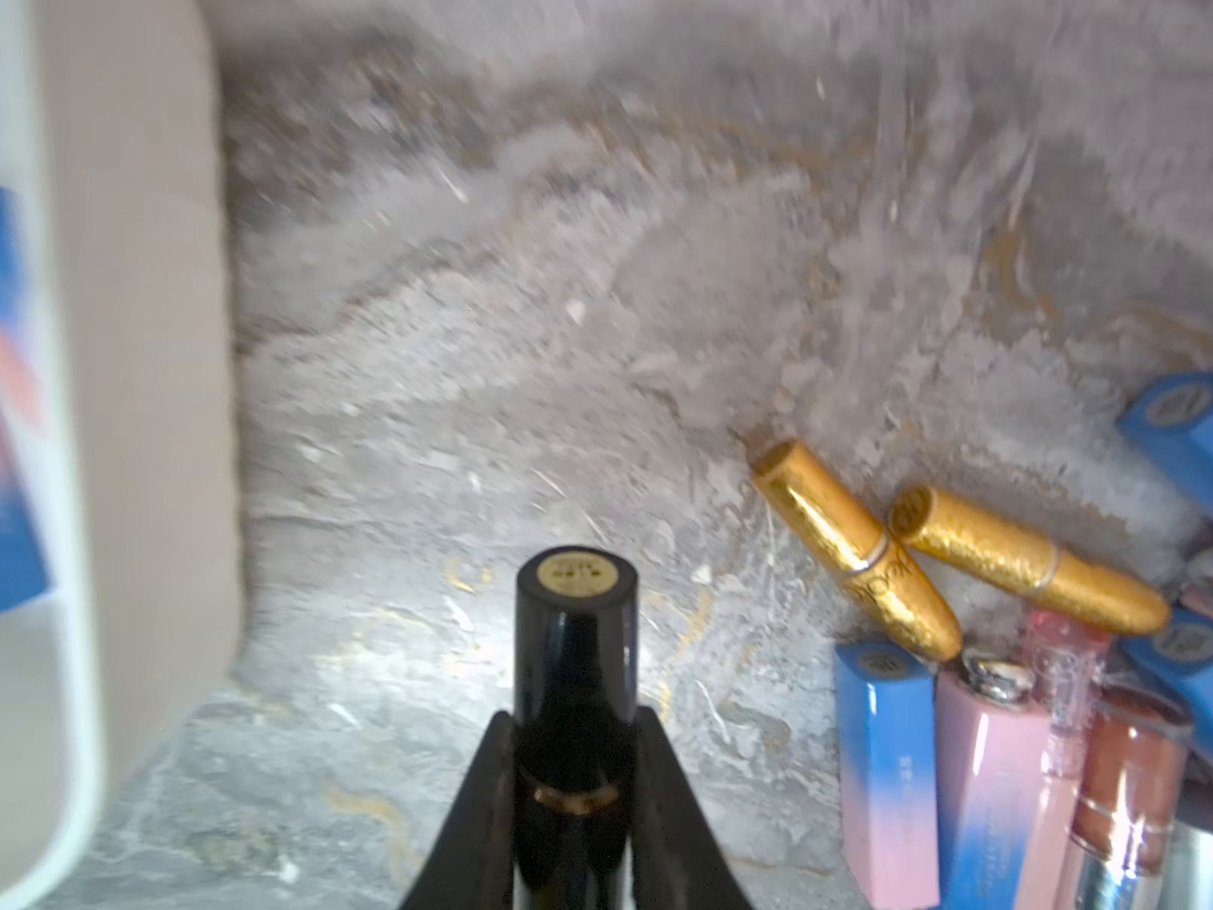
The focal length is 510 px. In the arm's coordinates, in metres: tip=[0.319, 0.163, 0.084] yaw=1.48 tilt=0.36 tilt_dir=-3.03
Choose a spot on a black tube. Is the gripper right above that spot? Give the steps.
Black tube: pixel (577, 582)
Where the gripper would land: (579, 739)
Gap right in the picture ≈ 0.000 m
Gap up in the picture ≈ 0.032 m
Picture right, in the arm's axes = (cos(yaw), sin(yaw)) = (cos(1.48), sin(1.48)) = (0.091, 0.996)
Picture up, in the arm's axes = (-sin(yaw), cos(yaw)) = (-0.996, 0.091)
Move = gap right · picture right + gap up · picture up = 0.000 · (0.091, 0.996) + 0.032 · (-0.996, 0.091) = (-0.032, 0.003) m
Target = tip + move = (0.319, 0.163) + (-0.032, 0.003) = (0.287, 0.166) m
Distance to move = √((-0.032)² + 0.003²) = 0.032 m
Lined up (within 0.02 m)? 0.032 ≥ 0.02, so no
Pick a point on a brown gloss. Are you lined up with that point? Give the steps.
Brown gloss: pixel (1143, 725)
Where the gripper would land: (579, 739)
Gap right in the picture ≈ 0.156 m
Gap up in the picture ≈ -0.027 m (measured in the arm's xy plane; from this camera angle, the point appears above the landing spot)
Picture right, in the arm's axes = (cos(yaw), sin(yaw)) = (cos(1.48), sin(1.48)) = (0.091, 0.996)
Picture up, in the arm's axes = (-sin(yaw), cos(yaw)) = (-0.996, 0.091)
Move = gap right · picture right + gap up · picture up = 0.156 · (0.091, 0.996) + (-0.027) · (-0.996, 0.091) = (0.041, 0.153) m
Target = tip + move = (0.319, 0.163) + (0.041, 0.153) = (0.360, 0.316) m
Distance to move = √(0.041² + 0.153²) = 0.158 m
Lined up (within 0.02 m)? 0.158 ≥ 0.02, so no
